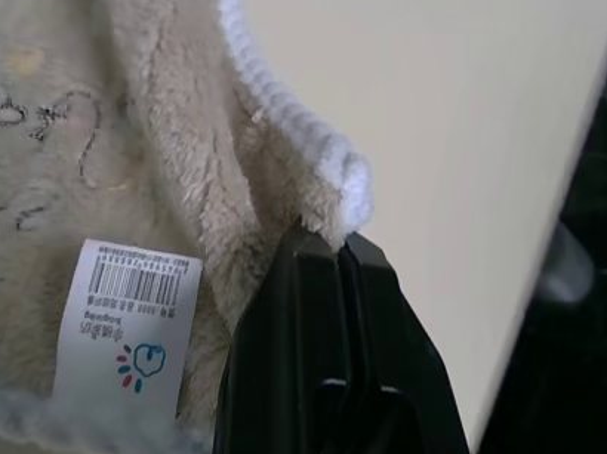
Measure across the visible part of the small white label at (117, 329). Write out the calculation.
Real size ~ 3.0 cm
Endpoints: (63, 319), (186, 342)
Apparent size = sqrt((186 - 63)**2 + (342 - 319)**2) = 125 px
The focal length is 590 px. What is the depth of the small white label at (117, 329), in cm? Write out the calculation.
Depth = focal length * real size / apparent size = 590 * 3.0 / 125 = 14.2 cm
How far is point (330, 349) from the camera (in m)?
0.097
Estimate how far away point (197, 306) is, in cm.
14.2
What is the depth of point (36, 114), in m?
0.179
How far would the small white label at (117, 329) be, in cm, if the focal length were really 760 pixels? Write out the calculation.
Depth = focal length * real size / apparent size = 760 * 3.0 / 125 = 18.2 cm
